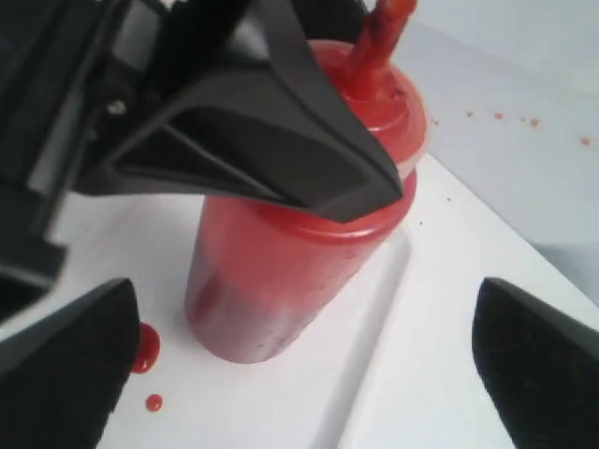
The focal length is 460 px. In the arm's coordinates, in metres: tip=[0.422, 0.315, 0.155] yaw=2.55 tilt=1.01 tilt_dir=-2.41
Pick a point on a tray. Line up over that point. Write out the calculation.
Tray: at (253, 403)
Where the gripper would land: (175, 432)
Gap right in the picture: about 0.042 m
Gap up in the picture: about 0.017 m
Picture right, in the arm's axes = (cos(yaw), sin(yaw)) = (cos(2.55), sin(2.55)) = (-0.830, 0.558)
Picture up, in the arm's axes = (-sin(yaw), cos(yaw)) = (-0.558, -0.830)
Move = gap right * picture right + gap up * picture up = 0.042 * (-0.830, 0.558) + 0.017 * (-0.558, -0.830) = (-0.044, 0.009) m
Goal = tip + move = (0.422, 0.315) + (-0.044, 0.009) = (0.378, 0.324) m
Distance to move = sqrt((-0.044)^2 + 0.009^2) = 0.045 m
Lined up to begin with (within 0.02 m)? 0.045 >= 0.02, so no
